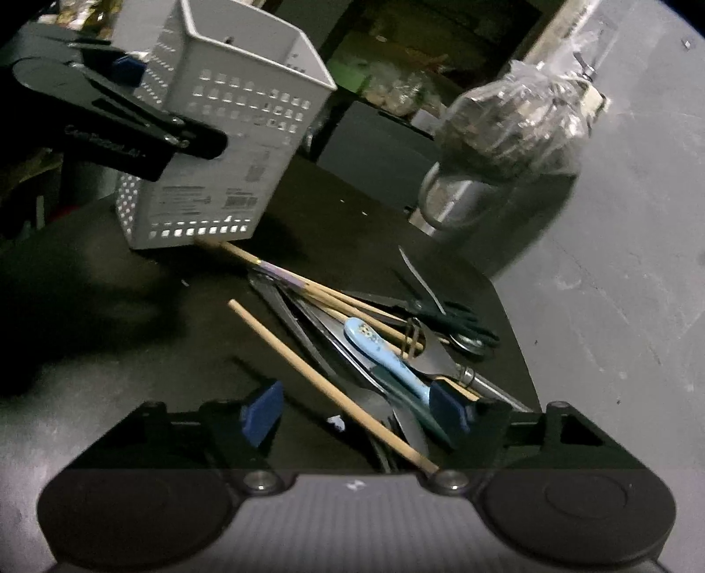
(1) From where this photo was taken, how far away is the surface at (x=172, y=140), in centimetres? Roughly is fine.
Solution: I'd estimate 11 centimetres.
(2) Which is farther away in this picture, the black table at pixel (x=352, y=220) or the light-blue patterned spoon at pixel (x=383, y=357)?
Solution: Probably the black table.
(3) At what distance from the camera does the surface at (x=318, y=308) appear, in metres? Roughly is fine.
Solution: Roughly 0.23 metres.
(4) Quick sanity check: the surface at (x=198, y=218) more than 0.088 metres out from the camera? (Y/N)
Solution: Y
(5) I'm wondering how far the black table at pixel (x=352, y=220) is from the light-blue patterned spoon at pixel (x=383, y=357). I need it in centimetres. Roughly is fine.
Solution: Approximately 25 centimetres.
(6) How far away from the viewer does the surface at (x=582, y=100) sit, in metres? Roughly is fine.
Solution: 0.42 metres or so.
